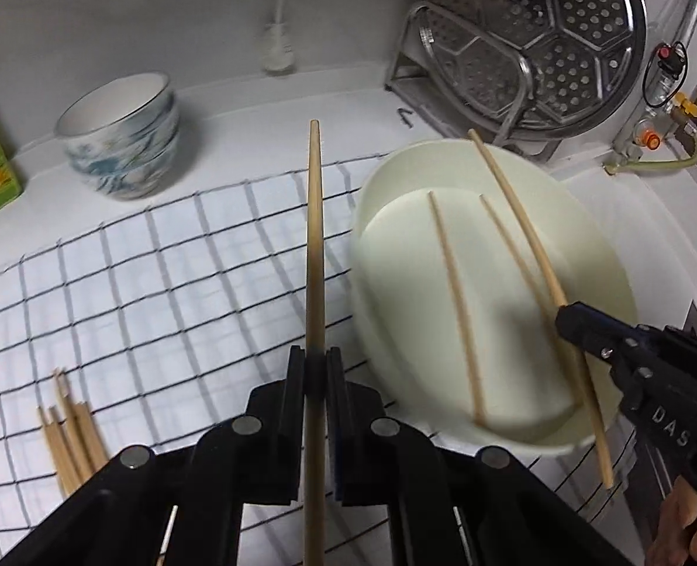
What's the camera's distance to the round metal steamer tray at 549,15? 26.2 centimetres.
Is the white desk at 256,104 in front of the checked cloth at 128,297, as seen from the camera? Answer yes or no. No.
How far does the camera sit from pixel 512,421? 24.9 centimetres.
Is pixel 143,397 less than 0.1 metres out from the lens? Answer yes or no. No.
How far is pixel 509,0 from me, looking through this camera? 28.7 centimetres.
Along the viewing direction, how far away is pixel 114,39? 25.2 centimetres.
